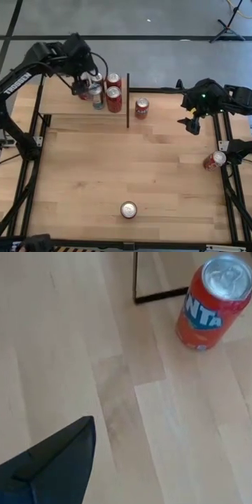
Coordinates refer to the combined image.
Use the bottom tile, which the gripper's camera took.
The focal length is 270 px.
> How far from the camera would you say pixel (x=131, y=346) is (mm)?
Around 377 millimetres
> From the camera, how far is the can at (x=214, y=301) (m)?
Around 0.266 metres
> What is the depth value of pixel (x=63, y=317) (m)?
Around 0.390 metres
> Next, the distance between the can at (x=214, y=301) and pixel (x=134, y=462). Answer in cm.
Around 20.9 centimetres
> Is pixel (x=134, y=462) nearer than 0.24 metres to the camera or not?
No
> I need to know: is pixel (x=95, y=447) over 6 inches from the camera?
Yes
